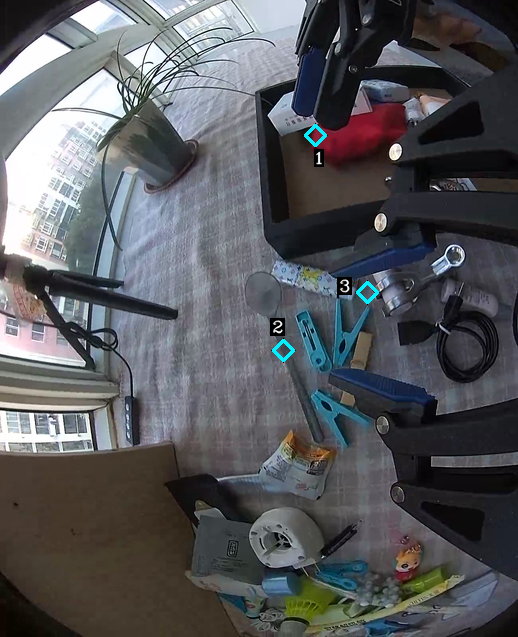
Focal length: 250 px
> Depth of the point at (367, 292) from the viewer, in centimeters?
About 19.9 centimeters
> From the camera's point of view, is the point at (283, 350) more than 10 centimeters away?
Yes
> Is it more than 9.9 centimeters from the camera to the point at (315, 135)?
Yes
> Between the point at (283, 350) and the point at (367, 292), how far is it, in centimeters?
About 9.1 centimeters
